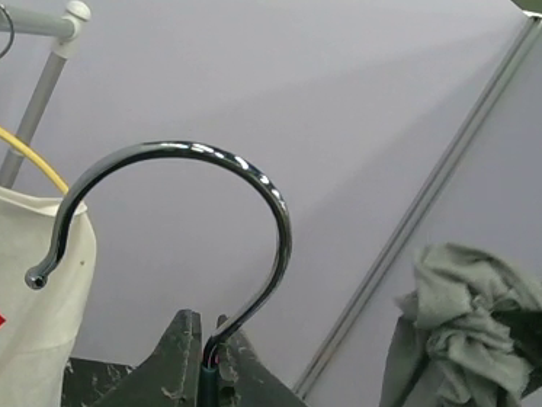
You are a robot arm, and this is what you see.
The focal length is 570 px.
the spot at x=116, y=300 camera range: 996 millimeters.
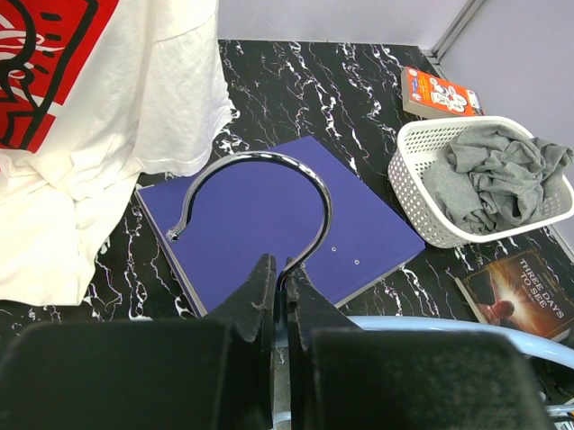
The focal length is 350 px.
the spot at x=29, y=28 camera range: 283 millimeters.
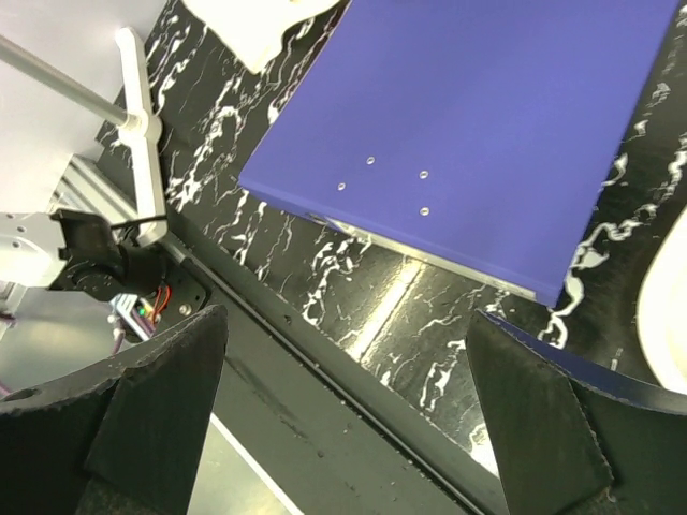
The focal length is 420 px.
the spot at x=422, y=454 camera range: 392 millimeters.
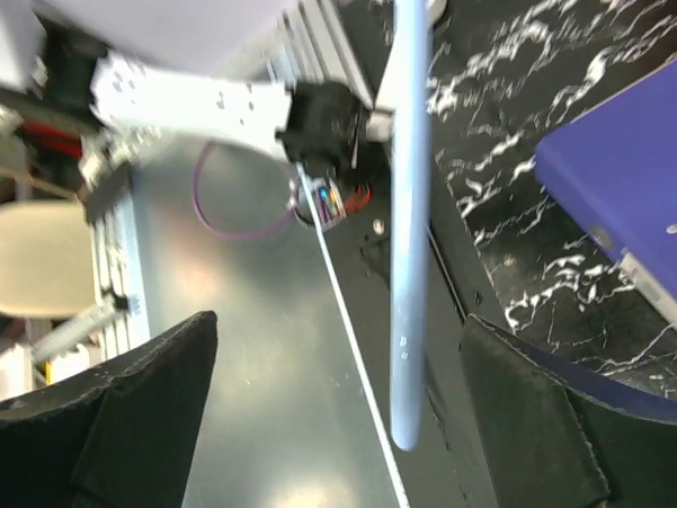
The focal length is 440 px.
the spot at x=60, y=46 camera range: 429 millimeters.
